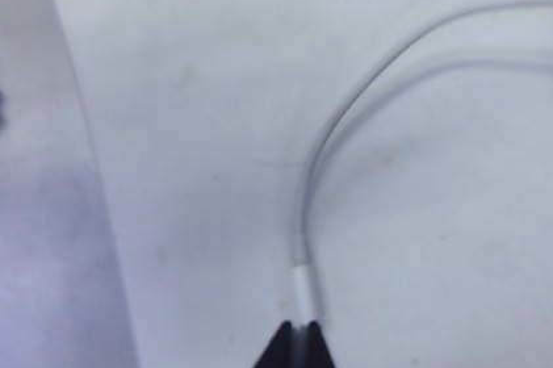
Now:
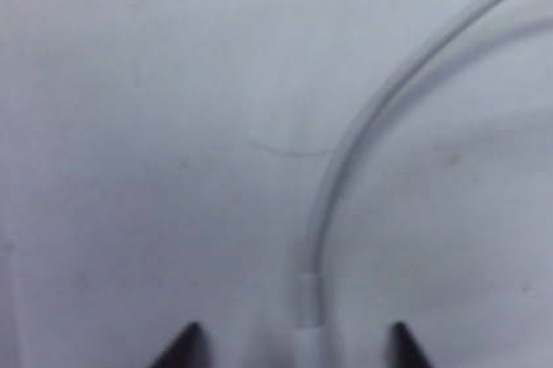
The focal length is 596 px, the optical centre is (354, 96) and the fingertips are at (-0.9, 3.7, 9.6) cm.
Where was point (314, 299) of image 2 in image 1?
[303, 249]
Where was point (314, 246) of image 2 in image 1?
[300, 217]
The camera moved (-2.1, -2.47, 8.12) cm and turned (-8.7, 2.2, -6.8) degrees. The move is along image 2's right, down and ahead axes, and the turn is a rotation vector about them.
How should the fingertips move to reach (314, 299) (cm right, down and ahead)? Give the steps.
In image 1: (303, 249)
Lens distortion: small
Without the rotation = (303, 249) rotated by (8.7, -2.2, 6.8) degrees = (269, 148)
Disparity in y = 148 - 299 = -151 px
Pixels from centre = 148 - 96 = 52 px
Depth = (focal length × move down - pixels from centre × move ahead) / disparity = (596 × (-2.47) - 52 × 8.12) / (-151) = (-1472.12 - 422.24) / (-151) = -1894.36 / (-151) = 12.5 cm
Right of the camera = (x - centre x) × depth / focal length = (314 - 354) × 12.5 / 596 = -0.8 cm
Down from the camera = (y - centre y) × depth / focal length = (299 - 96) × 12.5 / 596 = 4.3 cm
From the fingertips = (right, down, depth) - fingertips = (-0.8, 4.3, 12.5) - (-0.9, 3.7, 9.6) = (0.1, 0.6, 2.9) cm
Would the fingertips close on that exact spot? no
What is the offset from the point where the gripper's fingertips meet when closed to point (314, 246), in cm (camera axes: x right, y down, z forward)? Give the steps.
In image 1: (300, 217)
Lens distortion: small
Without the rotation = (300, 217) rotated by (8.7, -2.2, 6.8) degrees = (270, 117)
Disparity in y = 117 - 246 = -129 px
Pixels from centre = 117 - 96 = 21 px
Depth = (focal length × move down - pixels from centre × move ahead) / disparity = (596 × (-2.47) - 21 × 8.12) / (-129) = (-1472.12 - 170.52) / (-129) = -1642.64 / (-129) = 12.7 cm
Right of the camera = (x - centre x) × depth / focal length = (314 - 354) × 12.7 / 596 = -0.9 cm
Down from the camera = (y - centre y) × depth / focal length = (246 - 96) × 12.7 / 596 = 3.2 cm
From the fingertips = (right, down, depth) - fingertips = (-0.9, 3.2, 12.7) - (-0.9, 3.7, 9.6) = (0.0, -0.5, 3.1) cm
Would the fingertips close on that exact spot? no
